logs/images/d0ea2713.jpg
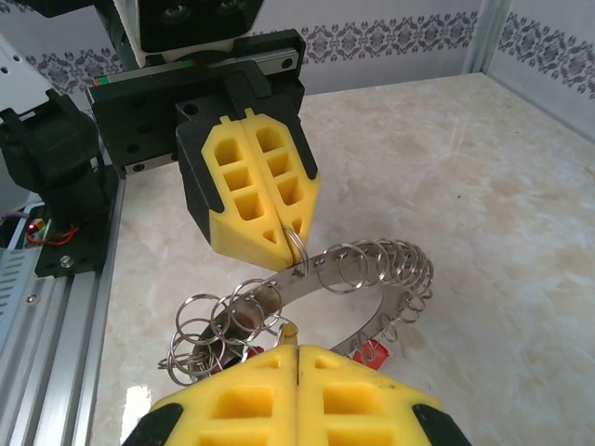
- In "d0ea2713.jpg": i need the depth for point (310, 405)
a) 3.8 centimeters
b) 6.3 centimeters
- b)
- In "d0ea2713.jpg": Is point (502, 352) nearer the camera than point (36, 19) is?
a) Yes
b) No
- a)
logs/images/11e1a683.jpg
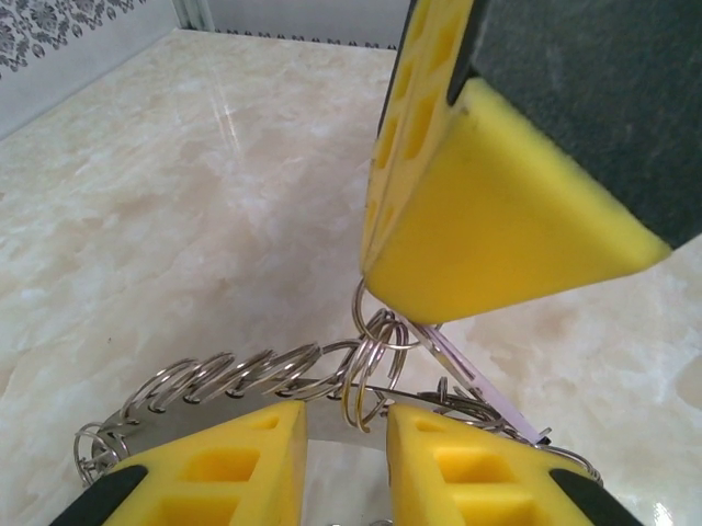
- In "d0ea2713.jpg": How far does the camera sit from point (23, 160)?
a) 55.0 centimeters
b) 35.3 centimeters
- b)
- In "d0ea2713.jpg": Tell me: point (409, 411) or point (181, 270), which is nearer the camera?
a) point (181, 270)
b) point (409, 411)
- b)
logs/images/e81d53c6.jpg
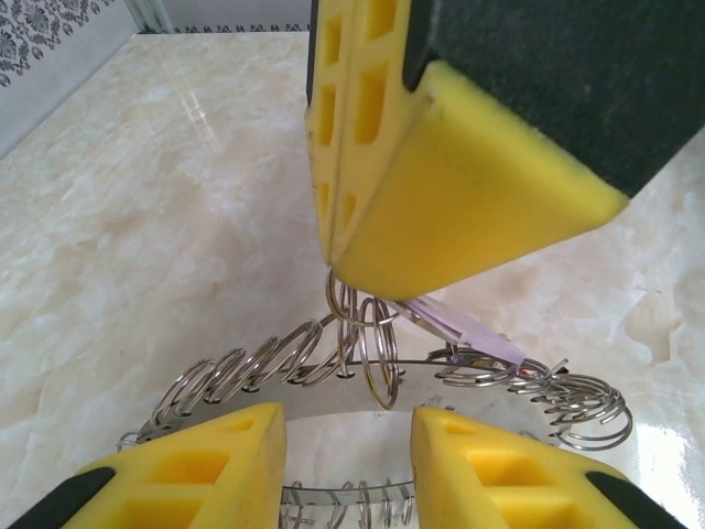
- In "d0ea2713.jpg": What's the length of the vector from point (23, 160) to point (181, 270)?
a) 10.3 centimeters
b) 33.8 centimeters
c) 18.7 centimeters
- c)
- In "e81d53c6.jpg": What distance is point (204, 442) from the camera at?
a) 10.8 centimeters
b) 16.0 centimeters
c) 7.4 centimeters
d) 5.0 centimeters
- c)
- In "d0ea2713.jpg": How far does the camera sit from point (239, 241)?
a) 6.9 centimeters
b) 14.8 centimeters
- b)
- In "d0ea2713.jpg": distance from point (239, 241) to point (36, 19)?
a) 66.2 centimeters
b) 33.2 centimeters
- a)
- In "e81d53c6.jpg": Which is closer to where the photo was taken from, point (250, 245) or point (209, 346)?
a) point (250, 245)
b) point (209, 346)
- b)
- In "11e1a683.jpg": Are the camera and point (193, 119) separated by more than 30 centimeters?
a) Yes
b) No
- a)
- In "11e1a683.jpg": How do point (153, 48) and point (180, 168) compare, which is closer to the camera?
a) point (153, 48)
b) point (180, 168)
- b)
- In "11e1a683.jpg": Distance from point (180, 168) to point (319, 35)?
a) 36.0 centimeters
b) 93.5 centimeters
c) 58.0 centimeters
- a)
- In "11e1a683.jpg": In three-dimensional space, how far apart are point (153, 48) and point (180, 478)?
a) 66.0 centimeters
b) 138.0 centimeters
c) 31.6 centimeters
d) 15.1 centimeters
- a)
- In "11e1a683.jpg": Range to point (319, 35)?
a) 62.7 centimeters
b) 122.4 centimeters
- a)
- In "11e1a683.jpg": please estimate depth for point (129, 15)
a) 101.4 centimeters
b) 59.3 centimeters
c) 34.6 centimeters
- b)
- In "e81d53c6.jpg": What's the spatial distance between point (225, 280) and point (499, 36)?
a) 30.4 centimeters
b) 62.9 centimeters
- a)
